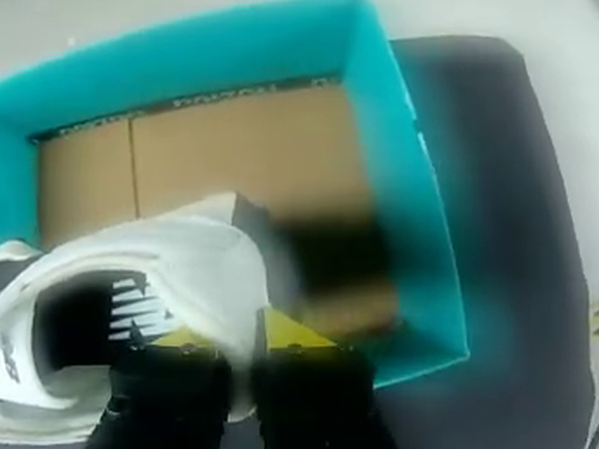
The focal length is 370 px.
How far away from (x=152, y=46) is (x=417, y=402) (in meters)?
0.448

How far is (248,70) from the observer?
33.5 cm

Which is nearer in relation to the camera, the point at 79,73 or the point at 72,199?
the point at 79,73

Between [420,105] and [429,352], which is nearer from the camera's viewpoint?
[429,352]

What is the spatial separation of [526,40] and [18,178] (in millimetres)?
1757

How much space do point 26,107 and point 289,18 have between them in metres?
0.282

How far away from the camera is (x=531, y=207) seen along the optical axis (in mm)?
392

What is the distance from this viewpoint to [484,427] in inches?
14.43

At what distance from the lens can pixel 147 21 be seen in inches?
47.95

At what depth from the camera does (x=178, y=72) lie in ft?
1.023

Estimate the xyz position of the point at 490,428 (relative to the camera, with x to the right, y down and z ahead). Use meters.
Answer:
(0.246, 0.263, 0.366)

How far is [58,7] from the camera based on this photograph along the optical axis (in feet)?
4.039

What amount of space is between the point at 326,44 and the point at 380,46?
0.265 feet

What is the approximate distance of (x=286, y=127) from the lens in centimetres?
38.5

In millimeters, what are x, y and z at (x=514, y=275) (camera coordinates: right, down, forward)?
(258, 69, 384)

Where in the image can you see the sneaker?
[33, 326]

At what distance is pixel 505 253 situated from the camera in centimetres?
38.6

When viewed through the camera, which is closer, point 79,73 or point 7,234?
point 79,73
